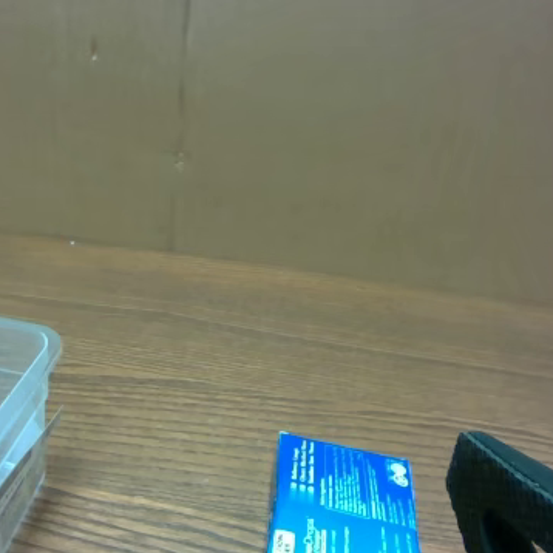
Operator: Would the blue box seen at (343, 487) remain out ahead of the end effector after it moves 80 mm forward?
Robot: Yes
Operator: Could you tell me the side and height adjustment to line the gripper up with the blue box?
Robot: 80 mm right / 159 mm down
